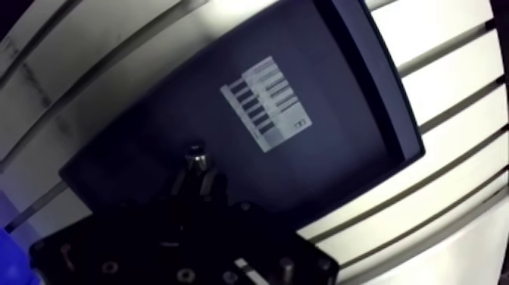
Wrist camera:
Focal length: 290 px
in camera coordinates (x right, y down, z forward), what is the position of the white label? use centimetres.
0.6, -3.1, 17.1
